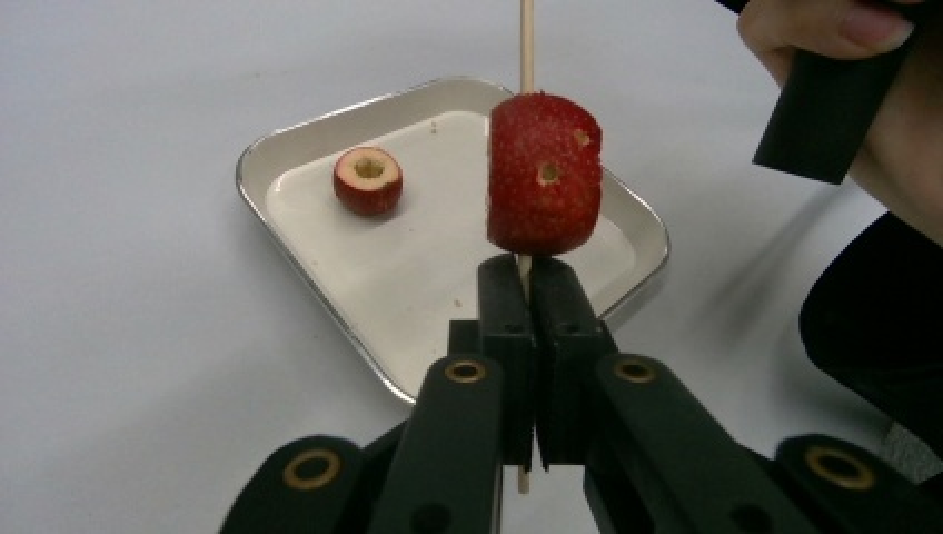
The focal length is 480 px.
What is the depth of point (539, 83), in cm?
31.0
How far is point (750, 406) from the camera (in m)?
0.20
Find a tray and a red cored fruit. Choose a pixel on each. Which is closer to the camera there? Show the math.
Tray: pixel (388, 268), depth ≈ 19.9 cm
Red cored fruit: pixel (546, 143), depth ≈ 8.9 cm
Compare the depths: 8.9 < 19.9
Closer: red cored fruit
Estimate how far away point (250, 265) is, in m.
0.19
